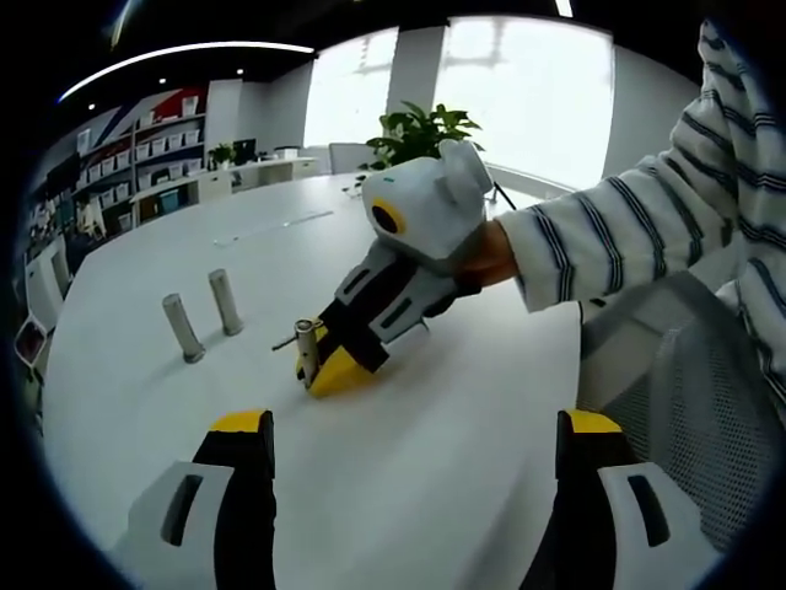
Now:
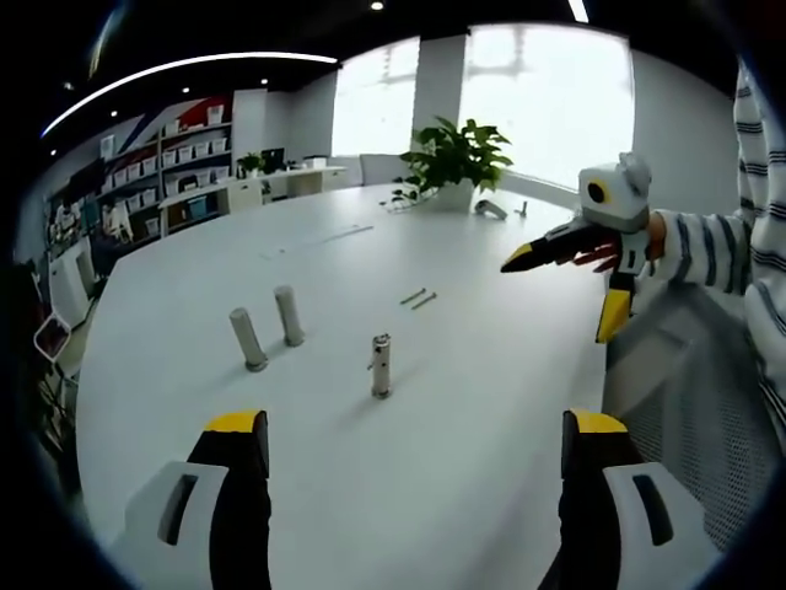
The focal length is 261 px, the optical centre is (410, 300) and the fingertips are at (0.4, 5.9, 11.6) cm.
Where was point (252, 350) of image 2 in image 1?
[187, 340]
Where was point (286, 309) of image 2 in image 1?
[222, 295]
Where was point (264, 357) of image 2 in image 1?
[201, 347]
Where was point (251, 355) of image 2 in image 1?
[186, 345]
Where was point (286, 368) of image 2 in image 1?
[221, 358]
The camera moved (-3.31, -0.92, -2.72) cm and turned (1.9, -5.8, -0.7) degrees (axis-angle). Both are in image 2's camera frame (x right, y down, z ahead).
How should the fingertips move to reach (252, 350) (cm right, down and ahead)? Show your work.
Match in image 1: (187, 340)
Lens distortion: too large to triangulate
Depth by eye ≈ 21.6 cm
Right of the camera ≈ -15.4 cm
Down from the camera ≈ 4.9 cm
From the fingertips = (right, down, depth) − fingertips = (-15.4, 4.9, 21.6) − (0.4, 5.9, 11.6) = (-15.8, -1.0, 10.0) cm
Is that point where the fingertips would close? no
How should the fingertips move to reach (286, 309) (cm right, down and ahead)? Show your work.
Match in image 1: (222, 295)
Lens distortion: too large to triangulate
Depth by eye ≈ 24.1 cm
Right of the camera ≈ -12.4 cm
Down from the camera ≈ 0.9 cm
From the fingertips = (right, down, depth) − fingertips = (-12.4, 0.9, 24.1) − (0.4, 5.9, 11.6) = (-12.8, -5.0, 12.5) cm
Is that point where the fingertips would close? no
